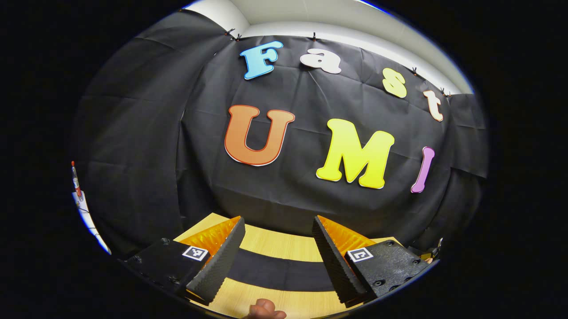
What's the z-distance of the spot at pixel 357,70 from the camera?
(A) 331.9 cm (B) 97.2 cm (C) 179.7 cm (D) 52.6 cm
D

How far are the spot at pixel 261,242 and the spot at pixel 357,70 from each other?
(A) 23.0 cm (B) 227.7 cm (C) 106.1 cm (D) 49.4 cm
C

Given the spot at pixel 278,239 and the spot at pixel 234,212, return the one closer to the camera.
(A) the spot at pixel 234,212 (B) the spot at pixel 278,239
B

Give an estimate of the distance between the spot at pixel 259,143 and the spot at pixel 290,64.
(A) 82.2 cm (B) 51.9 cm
B

